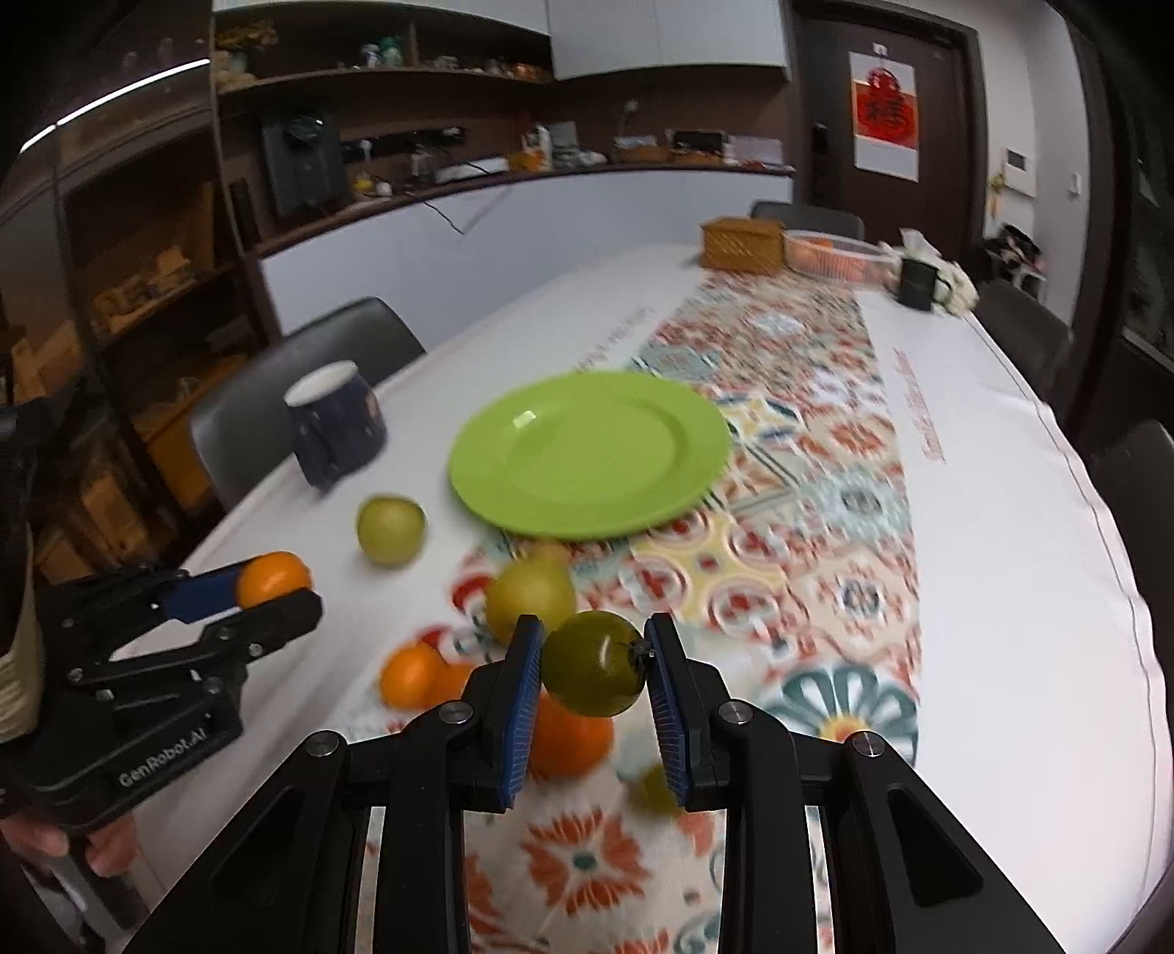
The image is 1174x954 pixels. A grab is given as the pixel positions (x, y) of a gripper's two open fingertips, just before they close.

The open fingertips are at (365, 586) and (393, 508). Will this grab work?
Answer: Yes

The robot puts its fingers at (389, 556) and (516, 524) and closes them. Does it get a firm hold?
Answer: No

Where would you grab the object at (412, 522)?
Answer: [[342, 553], [457, 521]]

